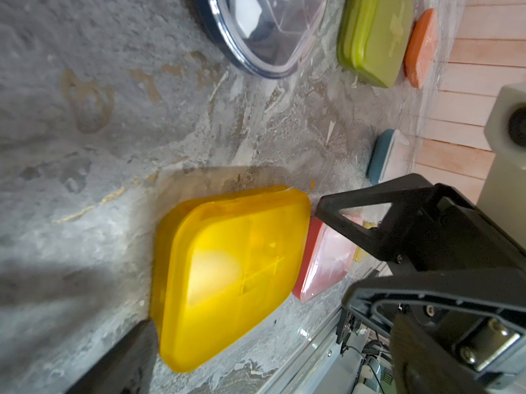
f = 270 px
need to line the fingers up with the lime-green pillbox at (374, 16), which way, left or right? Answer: right
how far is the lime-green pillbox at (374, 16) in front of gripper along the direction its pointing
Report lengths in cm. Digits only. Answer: 13.4
